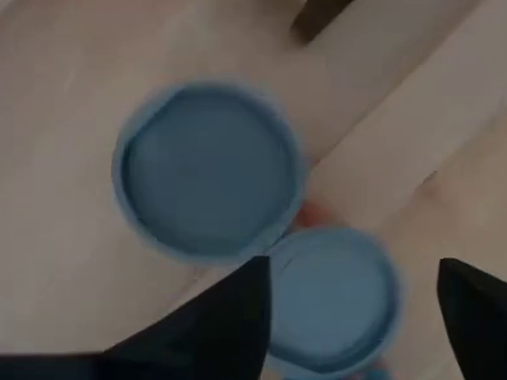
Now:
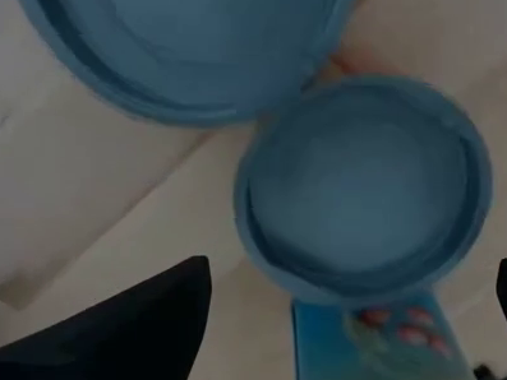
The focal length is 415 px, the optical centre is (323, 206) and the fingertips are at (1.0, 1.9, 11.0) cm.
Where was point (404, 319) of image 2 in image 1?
out of view
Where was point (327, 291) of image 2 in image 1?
[308, 370]
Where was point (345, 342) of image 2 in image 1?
out of view
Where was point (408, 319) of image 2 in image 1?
out of view
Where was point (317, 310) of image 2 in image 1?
out of view
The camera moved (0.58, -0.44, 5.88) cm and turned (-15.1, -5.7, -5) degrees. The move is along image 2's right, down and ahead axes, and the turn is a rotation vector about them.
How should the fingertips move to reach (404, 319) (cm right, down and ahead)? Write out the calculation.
Match in image 1: out of view, so can't triangulate
Depth ≈ 14.4 cm
Right of the camera = (x − centre x) × depth ÷ focal length = (404 − 323) × 14.4 ÷ 415 = 2.8 cm
Down from the camera = (y − centre y) × depth ÷ focal length = (319 − 206) × 14.4 ÷ 415 = 3.9 cm
From the fingertips = (right, down, depth) − fingertips = (2.8, 3.9, 14.4) − (1.0, 1.9, 11.0) = (1.8, 2.0, 3.4) cm
Would closing now pinch that exact spot? no
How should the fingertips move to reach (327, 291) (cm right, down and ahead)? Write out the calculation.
Match in image 1: (308, 370)
Lens distortion: small
With the camera's turn undone = (308, 370) rotated by (15.1, 5.7, 5) degrees = (340, 253)
Parallax in y = 253 − 291 = -38 px
Pixels from centre = 253 − 206 = 47 px
Depth = (focal length × move down − pixels from centre × move ahead) ÷ parallax = (415 × (-0.44) − 47 × 5.88) ÷ (-38) = (-182.6 − 276.36) ÷ (-38) = -458.96 ÷ (-38) = 12.1 cm
Right of the camera = (x − centre x) × depth ÷ focal length = (327 − 323) × 12.1 ÷ 415 = 0.1 cm
Down from the camera = (y − centre y) × depth ÷ focal length = (291 − 206) × 12.1 ÷ 415 = 2.5 cm
From the fingertips = (right, down, depth) − fingertips = (0.1, 2.5, 12.1) − (1.0, 1.9, 11.0) = (-0.9, 0.6, 1.1) cm
Would closing now pinch that exact spot? maybe
